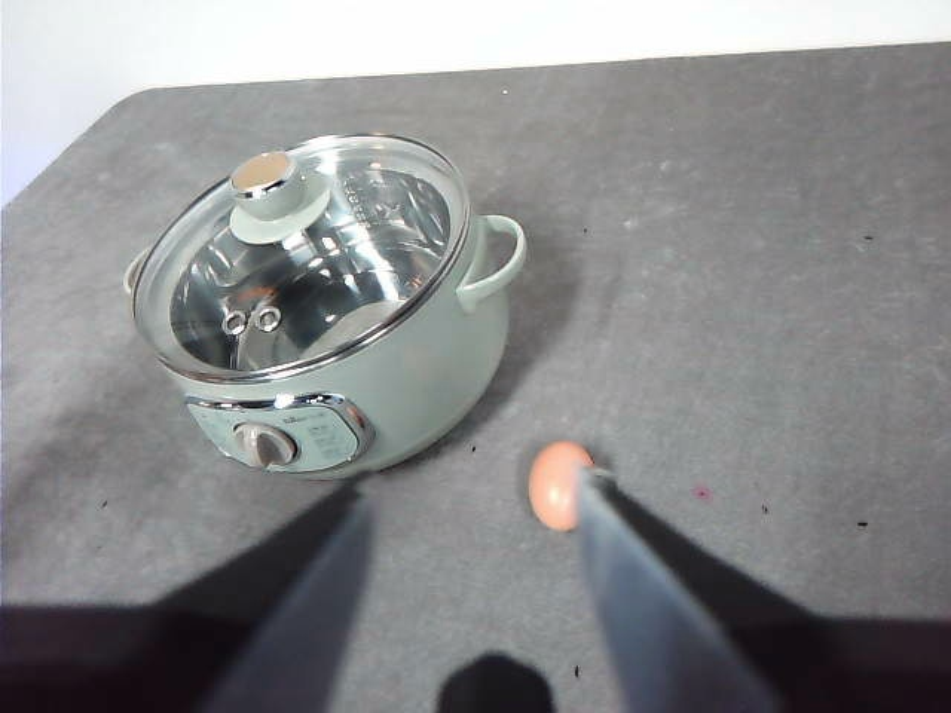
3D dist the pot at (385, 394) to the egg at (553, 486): 0.117 meters
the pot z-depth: 0.412 meters
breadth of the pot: 0.223 meters
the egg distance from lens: 0.409 meters
